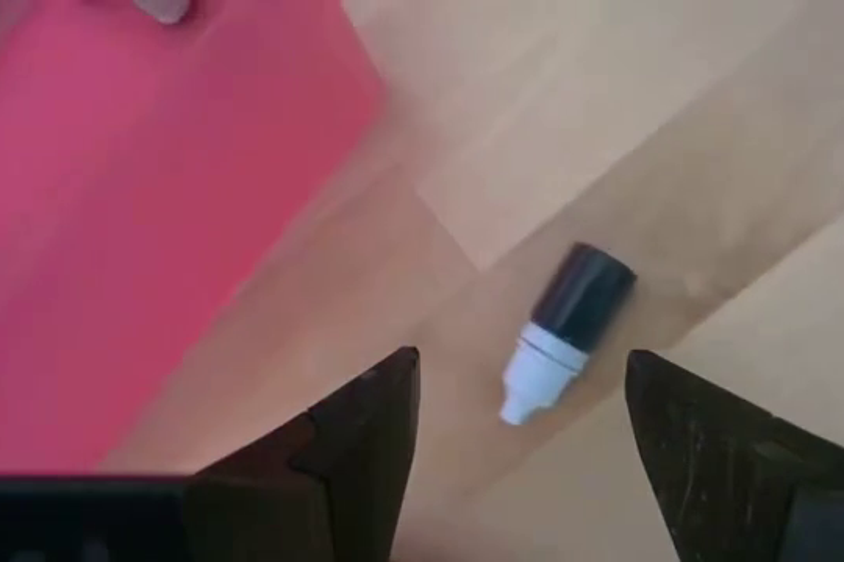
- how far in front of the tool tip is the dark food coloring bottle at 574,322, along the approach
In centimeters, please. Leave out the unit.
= 2.1
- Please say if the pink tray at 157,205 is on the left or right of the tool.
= left
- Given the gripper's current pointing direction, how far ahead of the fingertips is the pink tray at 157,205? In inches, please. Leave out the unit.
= 3.7
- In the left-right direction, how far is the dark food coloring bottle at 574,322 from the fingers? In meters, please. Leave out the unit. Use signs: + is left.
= -0.013
